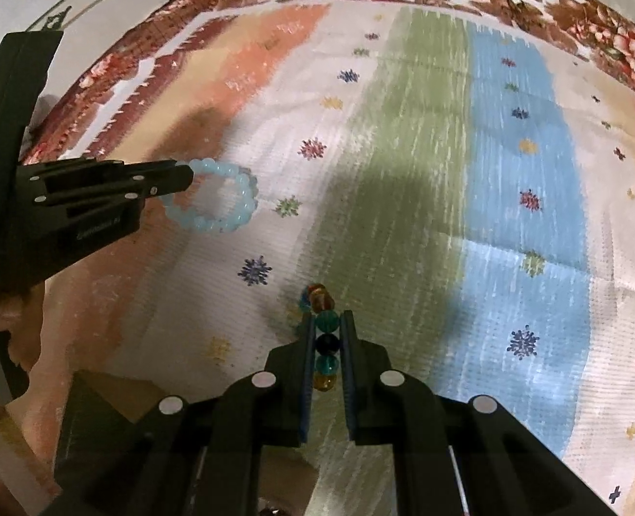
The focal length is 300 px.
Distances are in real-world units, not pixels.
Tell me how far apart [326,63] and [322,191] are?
0.620ft

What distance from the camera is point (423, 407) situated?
67 millimetres

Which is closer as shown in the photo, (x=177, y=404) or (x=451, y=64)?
(x=177, y=404)

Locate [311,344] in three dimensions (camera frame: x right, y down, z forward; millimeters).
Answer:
(-2, 30, 101)

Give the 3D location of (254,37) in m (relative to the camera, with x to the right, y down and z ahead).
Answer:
(-0.099, -0.332, 0.355)

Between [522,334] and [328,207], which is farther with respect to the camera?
[328,207]

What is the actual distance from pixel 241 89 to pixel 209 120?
0.055m

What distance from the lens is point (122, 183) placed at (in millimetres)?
136

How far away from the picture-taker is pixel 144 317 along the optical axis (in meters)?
0.202

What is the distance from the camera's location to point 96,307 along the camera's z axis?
208 millimetres

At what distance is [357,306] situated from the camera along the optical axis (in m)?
0.187

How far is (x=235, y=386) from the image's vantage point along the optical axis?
0.076 m

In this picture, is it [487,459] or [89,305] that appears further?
[89,305]

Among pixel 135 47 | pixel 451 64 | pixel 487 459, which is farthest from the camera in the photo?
pixel 135 47

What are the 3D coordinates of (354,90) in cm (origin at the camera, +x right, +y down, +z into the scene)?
(3.6, -17.0, 26.9)

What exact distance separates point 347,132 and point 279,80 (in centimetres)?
12.3

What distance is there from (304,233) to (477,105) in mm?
221

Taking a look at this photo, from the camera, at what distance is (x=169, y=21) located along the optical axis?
18.23 inches

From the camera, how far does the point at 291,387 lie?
80 millimetres

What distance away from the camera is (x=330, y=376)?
0.392 ft

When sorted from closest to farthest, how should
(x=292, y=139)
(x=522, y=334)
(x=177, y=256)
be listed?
(x=522, y=334) → (x=177, y=256) → (x=292, y=139)

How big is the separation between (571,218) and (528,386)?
0.144 m

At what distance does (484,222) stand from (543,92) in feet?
0.770
